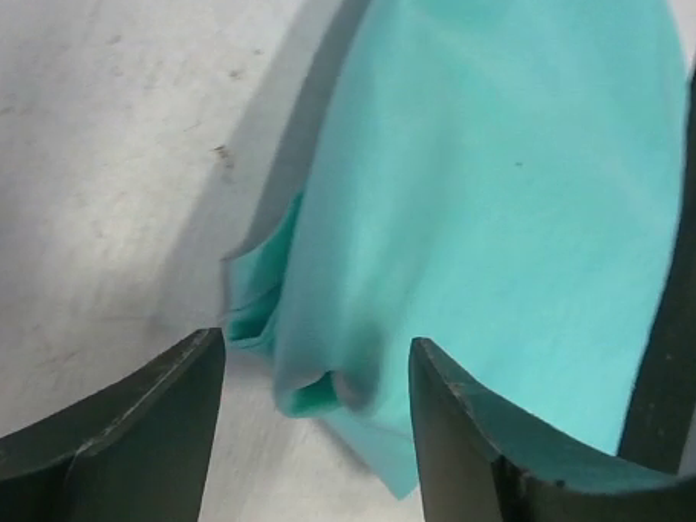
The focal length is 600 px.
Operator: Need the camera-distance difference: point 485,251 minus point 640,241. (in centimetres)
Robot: Close to -6.2 cm.
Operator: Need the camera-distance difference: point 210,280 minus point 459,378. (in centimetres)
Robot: Close to 7.1 cm.
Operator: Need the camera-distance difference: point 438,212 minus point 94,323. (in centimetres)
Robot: Close to 3.2 cm.
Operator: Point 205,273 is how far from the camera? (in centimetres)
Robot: 18.2 cm.
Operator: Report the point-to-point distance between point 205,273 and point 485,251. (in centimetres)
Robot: Straight line: 9.6 cm.
